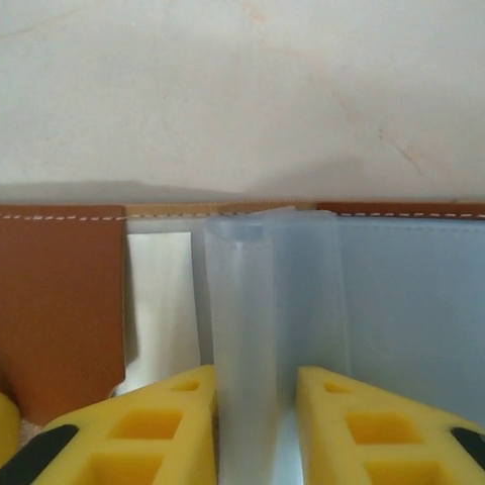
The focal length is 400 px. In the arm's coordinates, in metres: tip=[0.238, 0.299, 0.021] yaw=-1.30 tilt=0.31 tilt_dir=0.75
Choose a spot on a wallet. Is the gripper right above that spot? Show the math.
Wallet: pixel (30, 275)
Spot straight below the gripper: (262, 384)
Offset right in the image ≈ -0.060 m
Offset up in the image ≈ 0.023 m
Image right, in the arm's axes = (cos(yaw), sin(yaw)) = (cos(-1.30), sin(-1.30)) = (0.267, -0.964)
Image up, in the arm's axes = (-sin(yaw), cos(yaw)) = (0.964, 0.267)
Move = offset right * image right + offset up * image up = -0.060 * (0.267, -0.964) + 0.023 * (0.964, 0.267) = (0.006, 0.064) m
New position = tip + move = (0.238, 0.299) + (0.006, 0.064) = (0.244, 0.363) m
Distance to move = sqrt(0.006^2 + 0.064^2) = 0.064 m
Lined up (within 0.02 m)? 0.064 >= 0.02, so no
